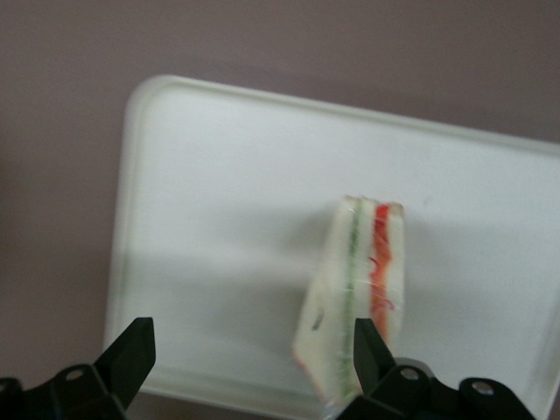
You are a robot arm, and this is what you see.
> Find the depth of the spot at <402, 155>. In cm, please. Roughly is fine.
about 27 cm
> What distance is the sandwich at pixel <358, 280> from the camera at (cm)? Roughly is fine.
about 21 cm
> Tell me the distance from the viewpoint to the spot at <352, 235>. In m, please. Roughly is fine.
about 0.21 m
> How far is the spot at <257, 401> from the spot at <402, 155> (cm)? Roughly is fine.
about 25 cm
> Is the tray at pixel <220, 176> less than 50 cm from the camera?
yes
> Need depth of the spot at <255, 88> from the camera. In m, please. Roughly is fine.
about 0.27 m
